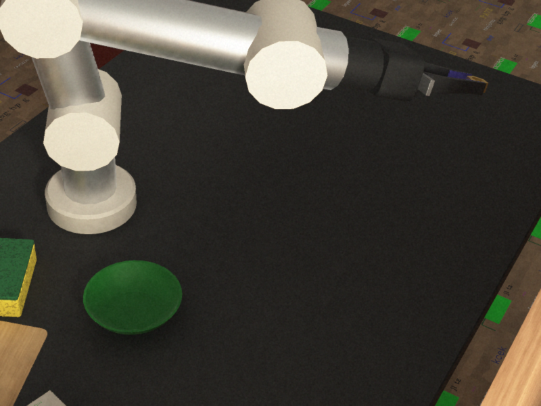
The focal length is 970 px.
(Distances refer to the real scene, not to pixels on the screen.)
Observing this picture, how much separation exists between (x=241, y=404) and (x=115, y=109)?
1.338ft

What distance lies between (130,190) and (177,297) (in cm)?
20.5

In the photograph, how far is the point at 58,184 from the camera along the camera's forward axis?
1337 millimetres

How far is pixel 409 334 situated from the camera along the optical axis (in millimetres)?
1209

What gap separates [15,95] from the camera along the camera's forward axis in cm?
287.1

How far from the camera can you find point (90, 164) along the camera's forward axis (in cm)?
124.4

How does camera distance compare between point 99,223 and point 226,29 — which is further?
point 99,223

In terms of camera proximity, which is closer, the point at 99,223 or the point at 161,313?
the point at 161,313

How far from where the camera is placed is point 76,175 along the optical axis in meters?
1.278

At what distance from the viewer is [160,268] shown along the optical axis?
123.0 cm

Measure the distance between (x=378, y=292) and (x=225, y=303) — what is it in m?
0.201

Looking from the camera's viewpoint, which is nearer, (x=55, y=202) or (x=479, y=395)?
(x=55, y=202)

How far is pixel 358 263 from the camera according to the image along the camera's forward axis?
1.300m

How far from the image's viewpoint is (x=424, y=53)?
170.4 cm

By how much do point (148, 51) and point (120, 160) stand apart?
1.098ft

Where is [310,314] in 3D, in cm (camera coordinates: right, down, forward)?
(5.0, 14.2, 122.6)

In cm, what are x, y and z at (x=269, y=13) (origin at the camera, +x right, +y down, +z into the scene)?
(-0.1, -22.0, 112.5)
